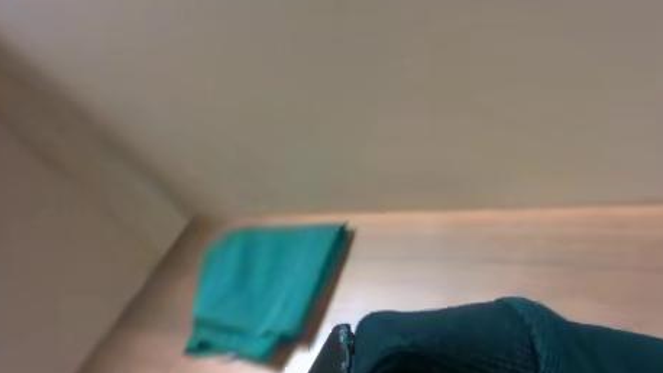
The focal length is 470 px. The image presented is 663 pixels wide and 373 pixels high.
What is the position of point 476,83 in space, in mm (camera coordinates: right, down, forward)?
(161, -114, 504)

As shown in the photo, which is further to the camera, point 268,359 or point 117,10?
point 268,359

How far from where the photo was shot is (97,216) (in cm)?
98.6

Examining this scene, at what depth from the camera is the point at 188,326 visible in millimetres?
860

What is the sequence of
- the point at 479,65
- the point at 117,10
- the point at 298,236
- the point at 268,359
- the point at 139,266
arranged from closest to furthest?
the point at 479,65 < the point at 117,10 < the point at 268,359 < the point at 298,236 < the point at 139,266

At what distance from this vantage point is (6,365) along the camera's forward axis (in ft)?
2.868

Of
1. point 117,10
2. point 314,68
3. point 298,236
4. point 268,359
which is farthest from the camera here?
point 298,236

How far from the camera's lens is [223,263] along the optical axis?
0.857 m

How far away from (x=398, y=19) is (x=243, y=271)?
51.1 cm

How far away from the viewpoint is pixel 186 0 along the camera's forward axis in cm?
57.9

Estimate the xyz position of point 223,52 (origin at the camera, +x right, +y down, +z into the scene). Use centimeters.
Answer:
(-14.1, -17.7, 63.0)

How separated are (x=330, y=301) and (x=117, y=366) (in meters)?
0.447

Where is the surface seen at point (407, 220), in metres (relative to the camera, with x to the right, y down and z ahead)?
(0.123, 0.054, 0.745)

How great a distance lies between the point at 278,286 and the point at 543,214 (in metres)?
0.416

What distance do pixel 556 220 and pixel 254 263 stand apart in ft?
1.617

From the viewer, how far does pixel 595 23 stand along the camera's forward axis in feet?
1.304

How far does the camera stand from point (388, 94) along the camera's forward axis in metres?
0.572

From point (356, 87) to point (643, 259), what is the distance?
387 millimetres

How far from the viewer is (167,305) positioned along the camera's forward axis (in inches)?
37.05

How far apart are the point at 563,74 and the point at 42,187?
0.905 meters

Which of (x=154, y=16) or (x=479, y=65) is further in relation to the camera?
(x=154, y=16)

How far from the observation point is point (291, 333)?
0.670 meters

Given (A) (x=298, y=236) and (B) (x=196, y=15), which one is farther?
(A) (x=298, y=236)
